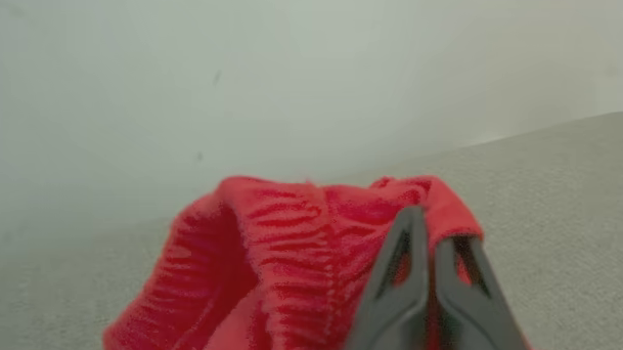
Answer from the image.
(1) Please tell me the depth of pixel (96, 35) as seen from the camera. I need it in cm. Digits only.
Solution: 50.6
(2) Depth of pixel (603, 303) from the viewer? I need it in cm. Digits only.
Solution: 26.9
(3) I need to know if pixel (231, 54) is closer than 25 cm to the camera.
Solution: Nope.
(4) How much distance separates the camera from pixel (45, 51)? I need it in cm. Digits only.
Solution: 49.5
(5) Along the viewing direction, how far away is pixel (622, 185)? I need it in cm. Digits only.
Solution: 38.5
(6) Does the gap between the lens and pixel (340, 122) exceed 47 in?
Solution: Nope.
